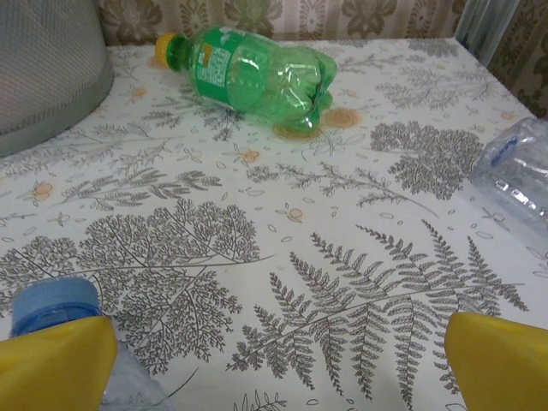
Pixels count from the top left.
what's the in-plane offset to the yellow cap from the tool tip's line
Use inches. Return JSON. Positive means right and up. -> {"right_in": -4, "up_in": 3}
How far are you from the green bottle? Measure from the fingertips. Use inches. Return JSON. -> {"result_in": 8}
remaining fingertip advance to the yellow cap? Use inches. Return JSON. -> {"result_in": 10}
